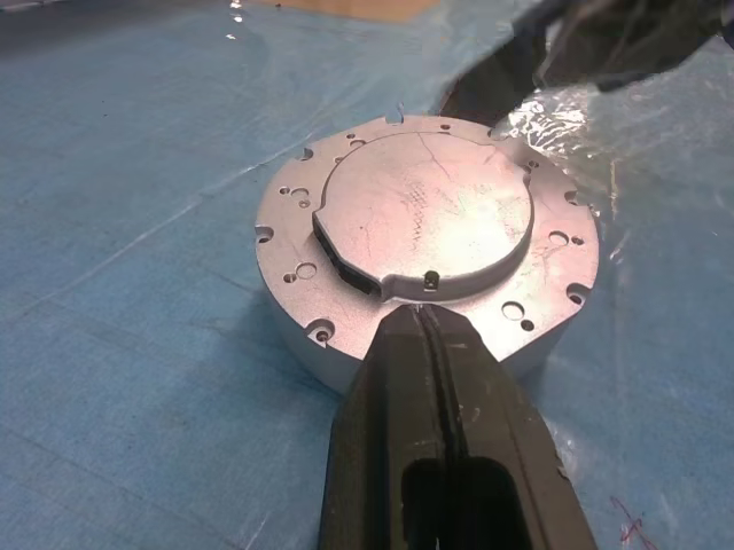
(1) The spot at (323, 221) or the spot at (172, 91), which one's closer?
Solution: the spot at (323, 221)
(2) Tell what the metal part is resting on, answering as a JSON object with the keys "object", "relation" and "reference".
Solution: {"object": "metal part", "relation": "on", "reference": "blue surface"}
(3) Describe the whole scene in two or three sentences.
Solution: A round silver metal part with holes and notches around its rim and a raised plate on top sits on a blue surface. A dark gripper finger reaches in from the bottom of the view, and another dark, blurry object extends in from the upper right. The surface has creases and shiny, reflective patches.
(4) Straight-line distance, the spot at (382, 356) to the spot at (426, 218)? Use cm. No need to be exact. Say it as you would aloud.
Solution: six centimetres
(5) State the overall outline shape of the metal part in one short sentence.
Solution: The metal part is round.
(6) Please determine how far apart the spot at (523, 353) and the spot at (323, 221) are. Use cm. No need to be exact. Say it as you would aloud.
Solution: six centimetres
